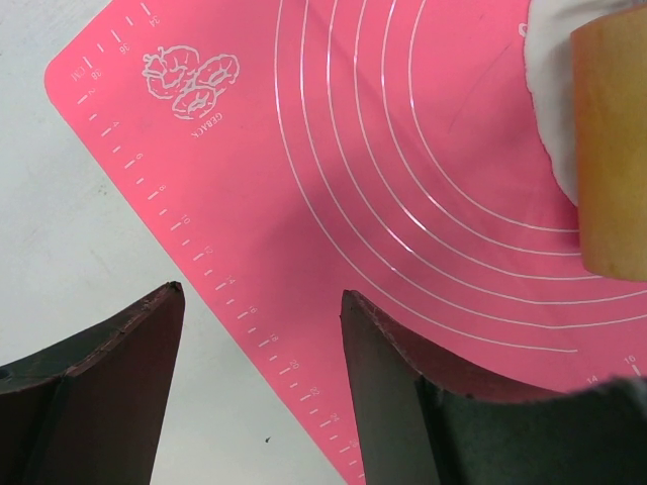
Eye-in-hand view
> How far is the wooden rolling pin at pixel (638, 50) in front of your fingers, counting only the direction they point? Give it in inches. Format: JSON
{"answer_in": 2.3}
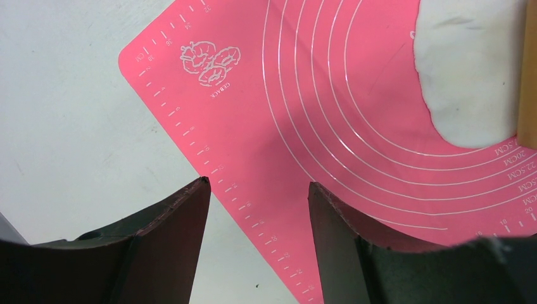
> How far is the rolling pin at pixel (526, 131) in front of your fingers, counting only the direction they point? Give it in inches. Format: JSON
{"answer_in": 1.7}
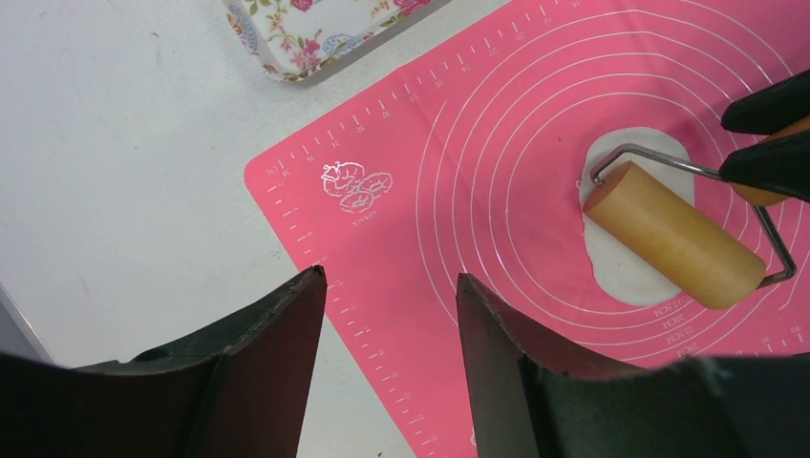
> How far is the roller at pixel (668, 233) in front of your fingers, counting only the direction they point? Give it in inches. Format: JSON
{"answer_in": 2.6}
